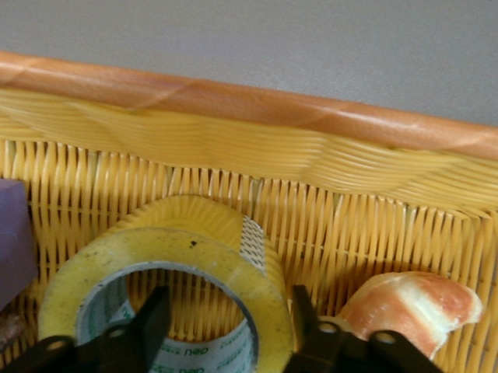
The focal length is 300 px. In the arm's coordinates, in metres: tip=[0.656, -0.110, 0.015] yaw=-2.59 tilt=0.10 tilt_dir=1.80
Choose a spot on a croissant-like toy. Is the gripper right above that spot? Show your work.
Croissant-like toy: at (408, 307)
Spot straight below the gripper: (232, 290)
Error right in the image ≈ 0.085 m
Error up in the image ≈ 0.008 m (as if seen from straight overhead; perspective puts the point's pixel below the landing spot)
Image right, in the arm's axes = (cos(yaw), sin(yaw)) = (cos(-2.59), sin(-2.59)) = (-0.852, -0.524)
Image up, in the arm's axes = (-sin(yaw), cos(yaw)) = (0.524, -0.852)
Move = error right × image right + error up × image up = 0.085 × (-0.852, -0.524) + 0.008 × (0.524, -0.852) = (-0.068, -0.051) m
New position = tip + move = (0.656, -0.110) + (-0.068, -0.051) = (0.588, -0.161) m
Distance to move = √((-0.068)² + (-0.051)²) = 0.085 m
Lined up (within 0.02 m)? 0.085 ≥ 0.02, so no
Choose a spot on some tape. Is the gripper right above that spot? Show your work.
Tape: at (194, 249)
Spot straight below the gripper: (232, 290)
Error right in the image ≈ -0.010 m
Error up in the image ≈ 0.045 m
Image right, in the arm's axes = (cos(yaw), sin(yaw)) = (cos(-2.59), sin(-2.59)) = (-0.852, -0.524)
Image up, in the arm's axes = (-sin(yaw), cos(yaw)) = (0.524, -0.852)
Move = error right × image right + error up × image up = -0.010 × (-0.852, -0.524) + 0.045 × (0.524, -0.852) = (0.032, -0.033) m
New position = tip + move = (0.656, -0.110) + (0.032, -0.033) = (0.688, -0.143) m
Distance to move = √(0.032² + (-0.033)²) = 0.046 m
Lined up (within 0.02 m)? 0.046 ≥ 0.02, so no
